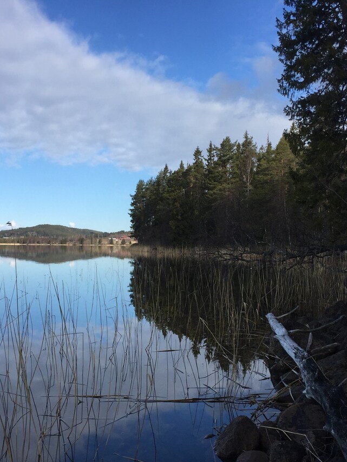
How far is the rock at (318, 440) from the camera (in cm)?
299.2
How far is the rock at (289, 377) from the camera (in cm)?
474.0
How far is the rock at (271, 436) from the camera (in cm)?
327.2
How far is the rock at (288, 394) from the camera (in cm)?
418.0
